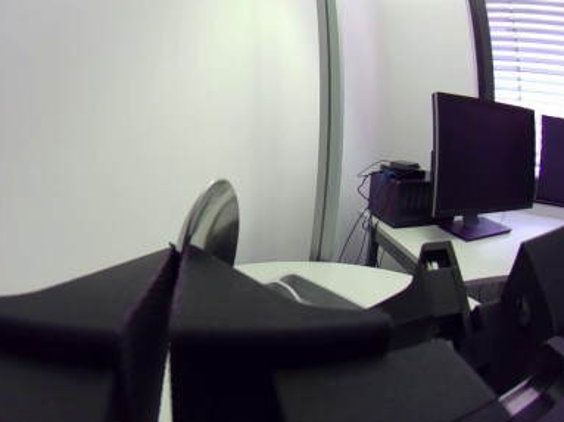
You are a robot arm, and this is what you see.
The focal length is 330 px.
Between the point at [279, 259] and the point at [34, 193], the nearer to the camera turns out to be the point at [34, 193].
When the point at [181, 152] and the point at [99, 252] are compared by camera distance, the farther is the point at [181, 152].
The picture puts the point at [255, 102] at a depth of 102.2 cm.
The point at [181, 152] lies at a distance from the point at [279, 259] of about 64.1 cm.
The picture puts the point at [282, 97] at a depth of 112.7 cm.
The real-world distance between the point at [99, 252] and the point at [255, 102] is approximately 65.5 cm.
